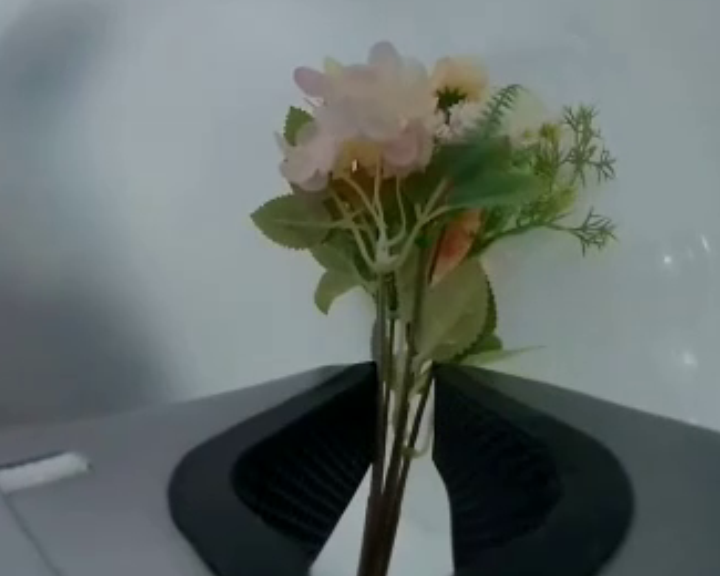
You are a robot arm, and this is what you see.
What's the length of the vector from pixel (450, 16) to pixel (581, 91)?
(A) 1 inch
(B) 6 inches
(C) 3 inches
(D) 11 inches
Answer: B
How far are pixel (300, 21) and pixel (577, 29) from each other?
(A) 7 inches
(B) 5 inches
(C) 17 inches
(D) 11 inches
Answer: D
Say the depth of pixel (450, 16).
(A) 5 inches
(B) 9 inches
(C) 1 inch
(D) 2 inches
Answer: B
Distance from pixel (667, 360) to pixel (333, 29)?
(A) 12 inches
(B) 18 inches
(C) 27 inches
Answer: B
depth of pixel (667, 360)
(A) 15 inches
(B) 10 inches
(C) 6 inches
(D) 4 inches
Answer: B
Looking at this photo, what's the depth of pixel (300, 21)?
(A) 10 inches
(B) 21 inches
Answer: A
